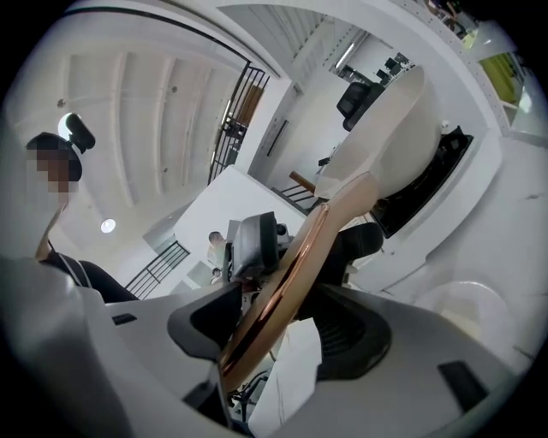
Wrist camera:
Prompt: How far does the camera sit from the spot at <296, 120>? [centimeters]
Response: roughly 322.9 centimeters

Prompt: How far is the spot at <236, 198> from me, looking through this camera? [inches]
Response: roughly 84.4 inches

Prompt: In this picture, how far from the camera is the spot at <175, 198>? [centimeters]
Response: roughly 533.6 centimeters

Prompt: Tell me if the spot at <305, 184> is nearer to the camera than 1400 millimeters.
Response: nope

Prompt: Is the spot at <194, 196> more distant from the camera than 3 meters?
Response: yep

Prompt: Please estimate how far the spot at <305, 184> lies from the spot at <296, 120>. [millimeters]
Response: roughly 2117 millimeters

